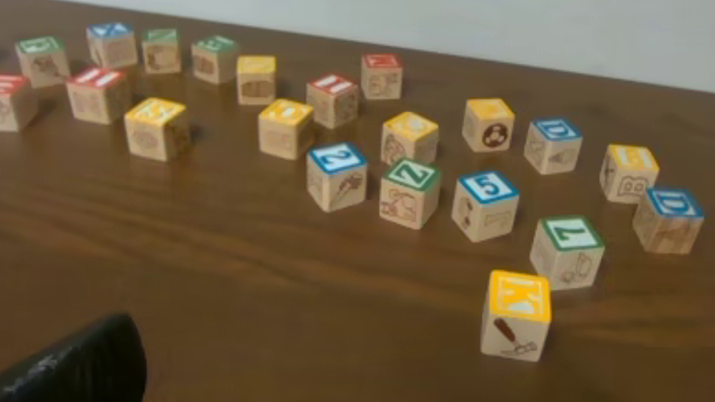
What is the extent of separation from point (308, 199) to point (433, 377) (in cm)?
15.5

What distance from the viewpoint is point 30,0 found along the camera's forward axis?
2.194 feet

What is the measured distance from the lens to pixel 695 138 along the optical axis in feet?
1.58

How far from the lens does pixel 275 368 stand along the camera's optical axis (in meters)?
0.29

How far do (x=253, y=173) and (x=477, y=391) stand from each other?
0.712 ft

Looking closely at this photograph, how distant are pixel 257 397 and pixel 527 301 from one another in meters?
0.13

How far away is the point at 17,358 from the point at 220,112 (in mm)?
239

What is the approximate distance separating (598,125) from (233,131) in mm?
304

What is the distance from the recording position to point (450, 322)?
1.042 ft

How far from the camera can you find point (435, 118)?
49.0cm

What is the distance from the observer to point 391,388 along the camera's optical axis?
28.6cm

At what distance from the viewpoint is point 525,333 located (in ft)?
0.94

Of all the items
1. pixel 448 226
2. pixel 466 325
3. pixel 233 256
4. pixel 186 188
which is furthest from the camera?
pixel 186 188

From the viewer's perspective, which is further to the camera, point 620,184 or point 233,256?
point 620,184

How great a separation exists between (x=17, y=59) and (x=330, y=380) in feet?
1.43

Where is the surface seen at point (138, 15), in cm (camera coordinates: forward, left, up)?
(64.5, 23.0, 19.7)

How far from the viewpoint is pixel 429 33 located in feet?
1.95

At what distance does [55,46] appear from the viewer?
0.50 meters

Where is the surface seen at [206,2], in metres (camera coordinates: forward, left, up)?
(0.631, 0.157, 0.209)

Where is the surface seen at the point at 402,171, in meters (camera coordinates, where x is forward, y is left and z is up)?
(0.374, -0.029, 0.019)

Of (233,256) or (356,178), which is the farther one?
(356,178)

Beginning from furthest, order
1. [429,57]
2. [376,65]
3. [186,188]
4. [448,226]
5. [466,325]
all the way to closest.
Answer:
[429,57] → [376,65] → [186,188] → [448,226] → [466,325]

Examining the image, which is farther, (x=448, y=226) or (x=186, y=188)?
(x=186, y=188)
